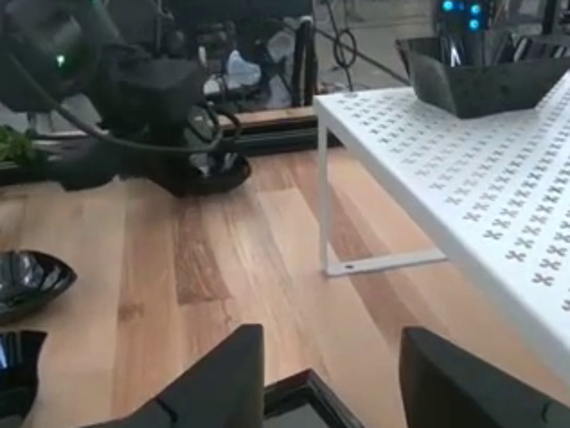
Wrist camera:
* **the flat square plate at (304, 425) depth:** 31 cm.
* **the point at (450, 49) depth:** 37 cm.
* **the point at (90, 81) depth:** 49 cm.
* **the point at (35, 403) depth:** 34 cm.
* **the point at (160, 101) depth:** 51 cm.
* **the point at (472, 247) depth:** 21 cm.
